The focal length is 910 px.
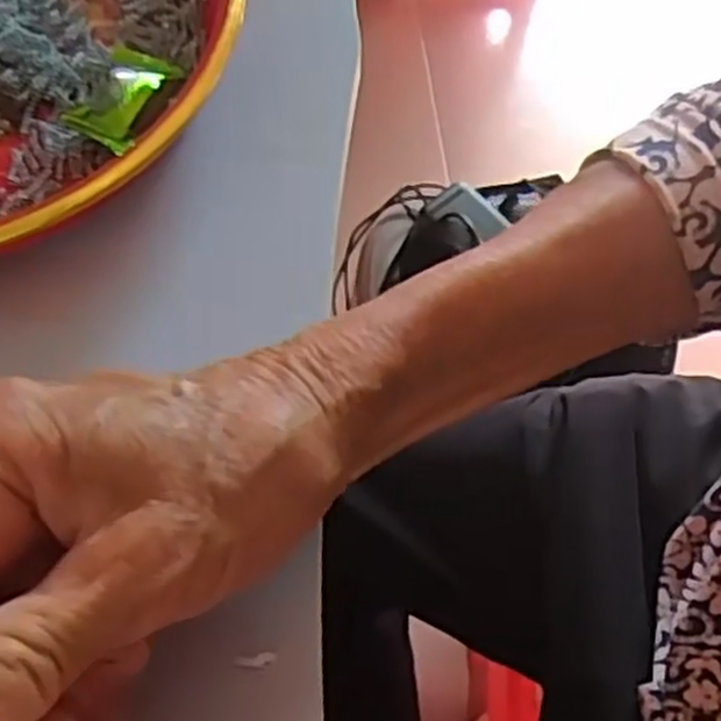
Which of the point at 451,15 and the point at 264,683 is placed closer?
the point at 264,683

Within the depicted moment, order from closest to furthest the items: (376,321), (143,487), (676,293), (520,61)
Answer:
(143,487) → (376,321) → (676,293) → (520,61)

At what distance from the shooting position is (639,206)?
0.844ft

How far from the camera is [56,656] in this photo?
16.9 centimetres

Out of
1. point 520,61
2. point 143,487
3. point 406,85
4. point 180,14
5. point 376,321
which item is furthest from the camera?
point 520,61

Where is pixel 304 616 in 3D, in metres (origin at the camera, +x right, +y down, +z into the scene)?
(-0.015, 0.068, 0.239)

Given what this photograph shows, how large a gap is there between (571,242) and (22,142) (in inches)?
7.21

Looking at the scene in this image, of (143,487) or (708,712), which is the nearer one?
(143,487)

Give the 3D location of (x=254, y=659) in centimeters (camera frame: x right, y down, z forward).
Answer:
(-2.7, 7.6, 22.9)

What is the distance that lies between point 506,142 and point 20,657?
63.26 inches

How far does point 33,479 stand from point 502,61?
1.586 metres

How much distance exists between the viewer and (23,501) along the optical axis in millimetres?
183

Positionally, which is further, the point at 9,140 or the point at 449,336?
the point at 9,140

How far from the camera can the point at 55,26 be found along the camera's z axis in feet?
1.077

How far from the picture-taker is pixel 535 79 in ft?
5.503

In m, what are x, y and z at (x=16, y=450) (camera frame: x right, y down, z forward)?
(-0.068, 0.018, 0.180)

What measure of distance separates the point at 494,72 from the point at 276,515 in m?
1.557

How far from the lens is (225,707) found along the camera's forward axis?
0.219 m

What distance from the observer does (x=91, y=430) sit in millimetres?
184

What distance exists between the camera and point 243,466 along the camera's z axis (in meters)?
0.189

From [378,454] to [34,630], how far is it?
94 mm

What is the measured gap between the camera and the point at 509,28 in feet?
5.348

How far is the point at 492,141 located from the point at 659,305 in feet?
4.637
